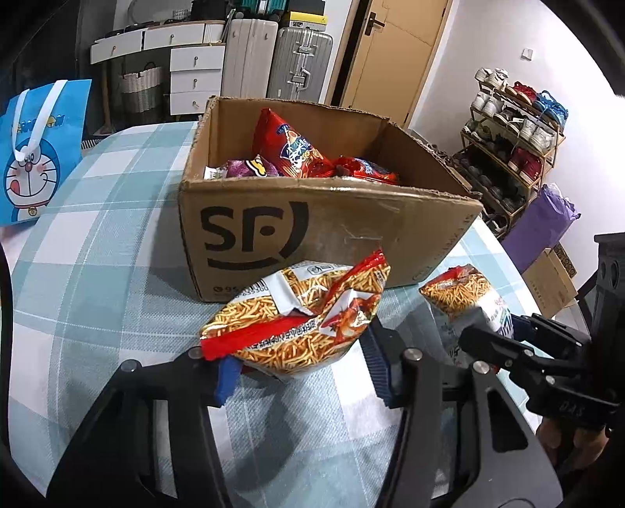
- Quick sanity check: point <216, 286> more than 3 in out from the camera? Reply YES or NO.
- YES
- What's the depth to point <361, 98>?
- roughly 84.0 in
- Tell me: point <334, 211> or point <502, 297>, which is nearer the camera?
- point <334, 211>
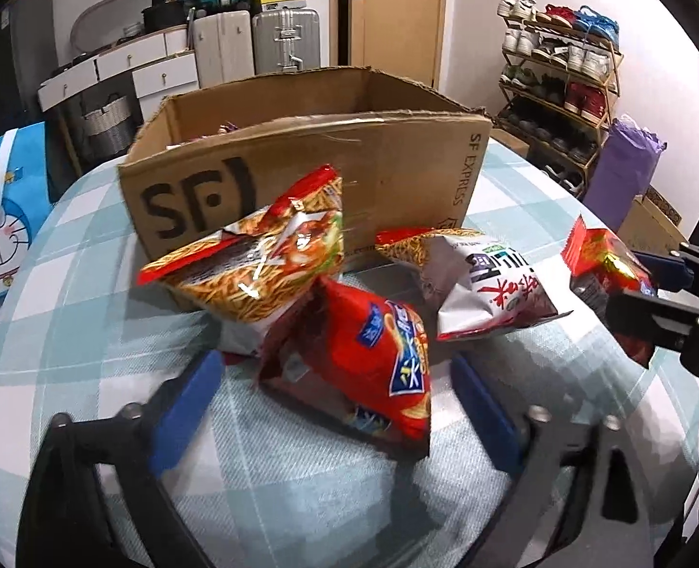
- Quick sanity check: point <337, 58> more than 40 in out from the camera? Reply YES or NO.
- YES
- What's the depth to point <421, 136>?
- roughly 6.7 in
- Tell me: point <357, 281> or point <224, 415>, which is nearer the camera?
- point <224, 415>
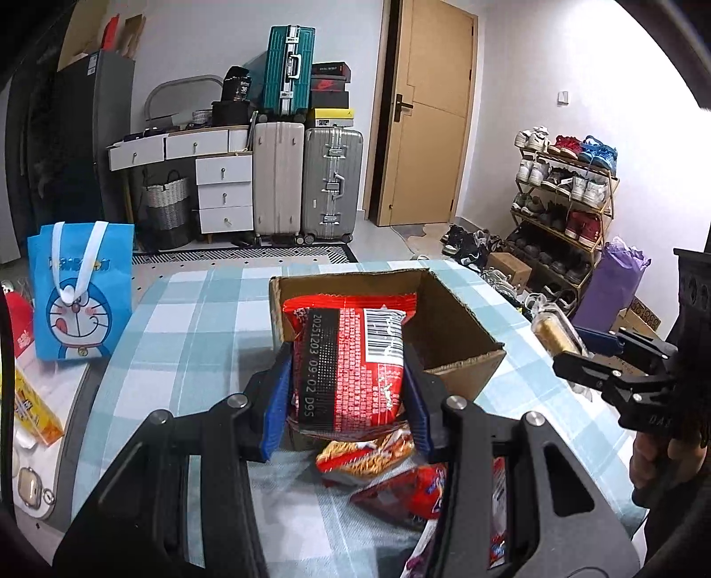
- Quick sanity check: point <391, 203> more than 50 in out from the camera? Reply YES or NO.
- YES
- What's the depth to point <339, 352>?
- roughly 4.0 in
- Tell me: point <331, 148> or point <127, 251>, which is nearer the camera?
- point <127, 251>
